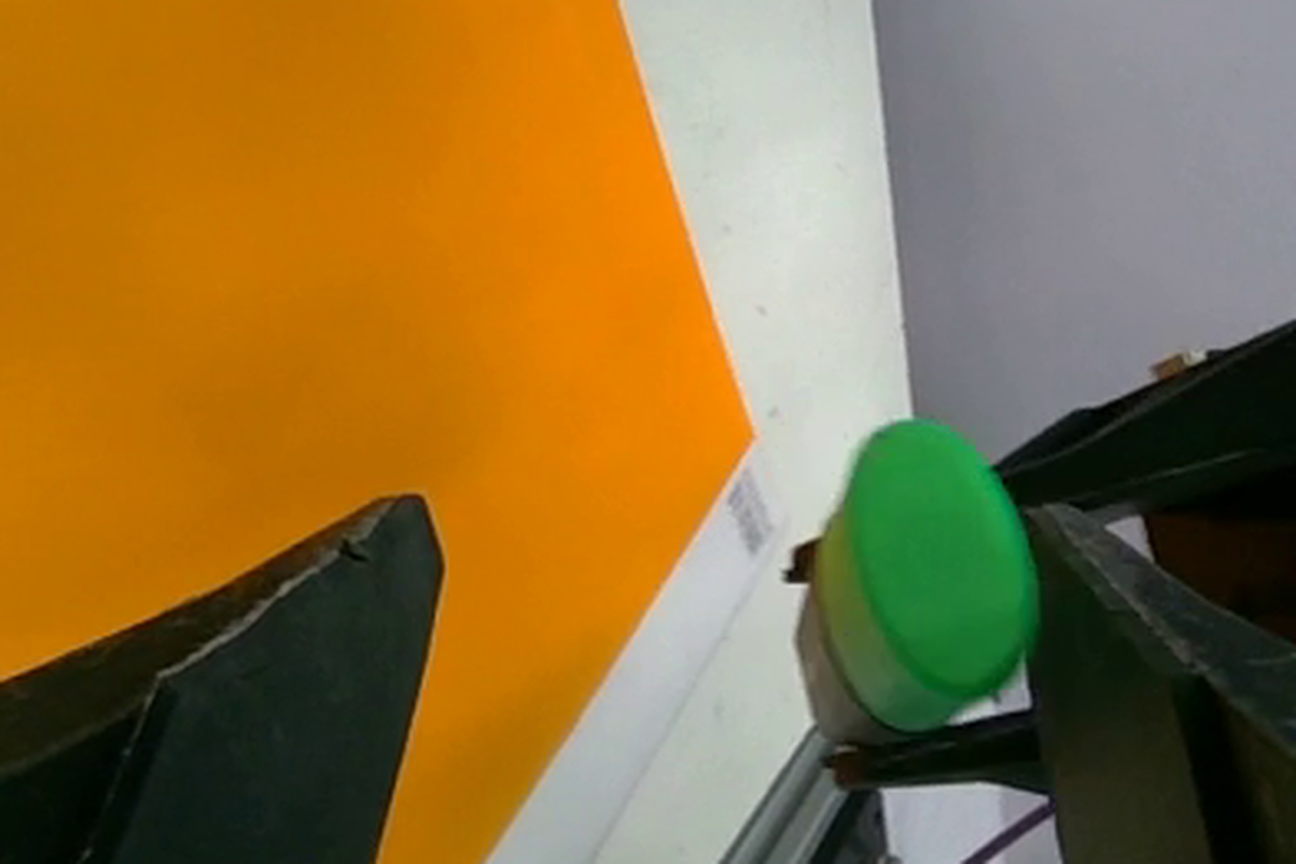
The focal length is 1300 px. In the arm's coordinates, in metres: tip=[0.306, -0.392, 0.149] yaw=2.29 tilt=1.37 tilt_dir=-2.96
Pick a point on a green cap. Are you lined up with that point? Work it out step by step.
Green cap: pixel (928, 575)
Going straight down, the gripper lands at: (7, 527)
Gap right in the picture ≈ -0.010 m, after correcting for the viewing angle (in raw pixels, the point is right of the landing spot)
Gap up in the picture ≈ -0.005 m
Picture right, in the arm's axes = (cos(yaw), sin(yaw)) = (cos(2.29), sin(2.29)) = (-0.659, 0.752)
Picture up, in the arm's axes = (-sin(yaw), cos(yaw)) = (-0.752, -0.659)
Move = gap right × picture right + gap up × picture up = -0.010 × (-0.659, 0.752) + (-0.005) × (-0.752, -0.659) = (0.010, -0.004) m
Target = tip + move = (0.306, -0.392) + (0.010, -0.004) = (0.316, -0.396) m
Distance to move = √(0.010² + (-0.004)²) = 0.011 m
Lined up (within 0.02 m)? 0.011 < 0.02, so yes
